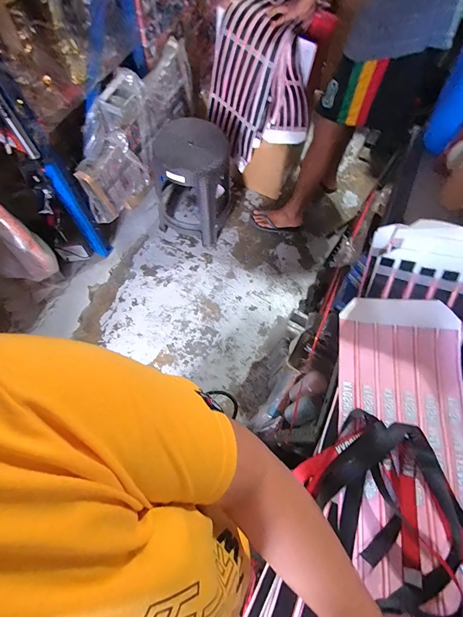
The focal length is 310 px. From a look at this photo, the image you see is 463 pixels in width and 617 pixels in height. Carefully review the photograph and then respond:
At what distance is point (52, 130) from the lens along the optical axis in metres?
0.984

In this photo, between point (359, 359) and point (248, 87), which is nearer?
point (359, 359)

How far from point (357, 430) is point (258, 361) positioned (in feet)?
2.811

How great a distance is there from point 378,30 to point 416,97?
916mm

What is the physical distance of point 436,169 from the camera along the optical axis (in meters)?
0.785

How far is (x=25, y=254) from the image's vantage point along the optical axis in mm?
1097

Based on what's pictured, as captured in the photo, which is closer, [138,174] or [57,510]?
[57,510]

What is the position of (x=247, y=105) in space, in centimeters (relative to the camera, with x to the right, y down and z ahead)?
(6.8, -87.8, 135.5)

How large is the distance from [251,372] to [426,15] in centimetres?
131.4

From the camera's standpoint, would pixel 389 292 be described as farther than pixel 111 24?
No

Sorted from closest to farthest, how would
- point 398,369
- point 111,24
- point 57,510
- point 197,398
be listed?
point 57,510 < point 197,398 < point 398,369 < point 111,24

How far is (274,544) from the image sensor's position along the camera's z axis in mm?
311

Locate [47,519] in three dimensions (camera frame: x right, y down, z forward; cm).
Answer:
(-7.9, 9.1, 13.5)

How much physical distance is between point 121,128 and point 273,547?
137.2 centimetres

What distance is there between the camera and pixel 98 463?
0.156 metres

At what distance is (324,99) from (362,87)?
0.139 meters

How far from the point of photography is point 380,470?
0.493 m

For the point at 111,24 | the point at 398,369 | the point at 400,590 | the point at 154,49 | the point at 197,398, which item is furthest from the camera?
the point at 154,49

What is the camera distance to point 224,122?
1.450 m

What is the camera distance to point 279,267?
157.6 cm

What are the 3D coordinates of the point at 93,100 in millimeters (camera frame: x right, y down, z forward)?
(-480, -726, 1089)

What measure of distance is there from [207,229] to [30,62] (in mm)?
815

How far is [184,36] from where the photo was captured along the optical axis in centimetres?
131.9
